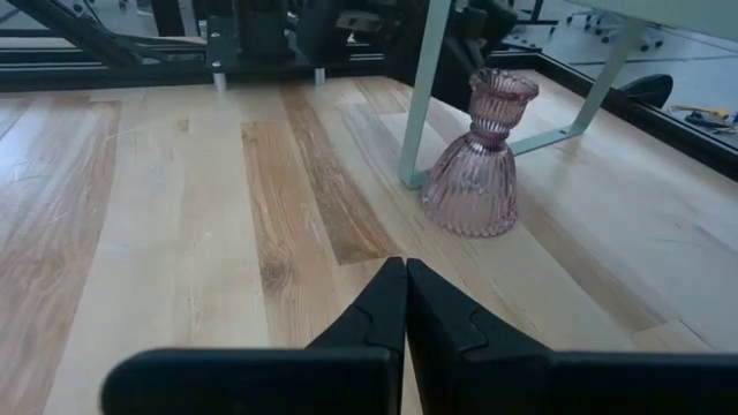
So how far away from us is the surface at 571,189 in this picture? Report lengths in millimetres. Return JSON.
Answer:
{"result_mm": 285}
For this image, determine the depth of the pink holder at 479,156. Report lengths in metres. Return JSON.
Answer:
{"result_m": 0.241}
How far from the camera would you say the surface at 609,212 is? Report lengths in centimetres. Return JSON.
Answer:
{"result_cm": 26.5}
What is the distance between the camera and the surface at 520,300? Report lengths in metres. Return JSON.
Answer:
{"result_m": 0.199}
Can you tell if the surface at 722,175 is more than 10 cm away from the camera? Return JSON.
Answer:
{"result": true}
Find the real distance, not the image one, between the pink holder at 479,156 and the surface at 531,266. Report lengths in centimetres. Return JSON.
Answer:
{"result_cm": 7.5}
